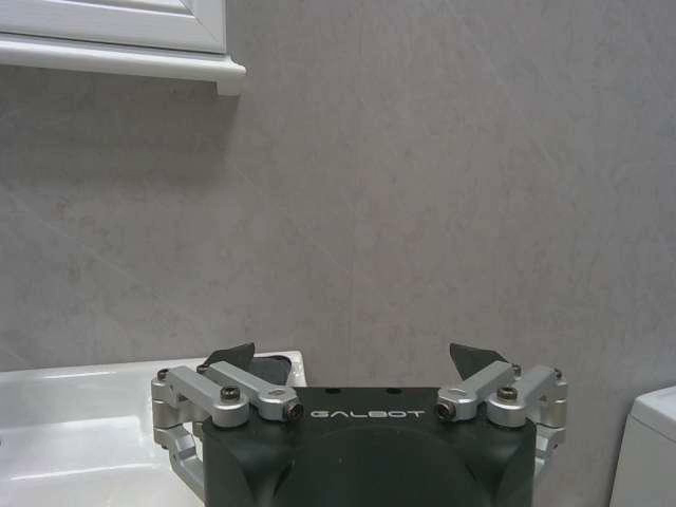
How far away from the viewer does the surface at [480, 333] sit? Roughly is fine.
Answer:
approximately 27 inches
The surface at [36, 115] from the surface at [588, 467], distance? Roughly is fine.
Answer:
approximately 44 inches
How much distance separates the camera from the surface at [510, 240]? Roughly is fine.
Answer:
approximately 26 inches
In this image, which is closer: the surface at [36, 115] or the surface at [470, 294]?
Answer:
the surface at [36, 115]
